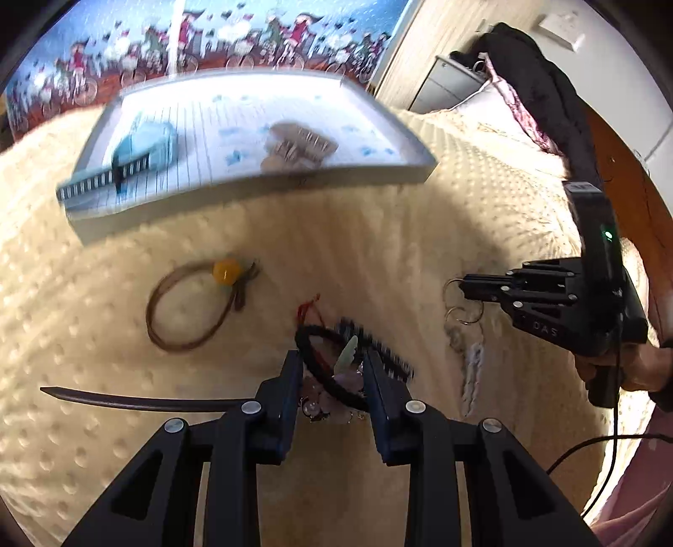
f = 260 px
So is the striped tassel located at (389, 357) further from the camera than 0.07 m, would you say? Return a boolean.
Answer: true
Between the dark stick located at (148, 404) and the yellow bead located at (226, 270), which is nearer the lens?
Answer: I'd say the dark stick.
Quick one: depth of the shallow blue-and-white tray located at (260, 188)?
Answer: About 0.176 m.
Which has the larger depth value, the spot at (506, 121) or the spot at (394, 277)?
Answer: It's the spot at (506, 121).
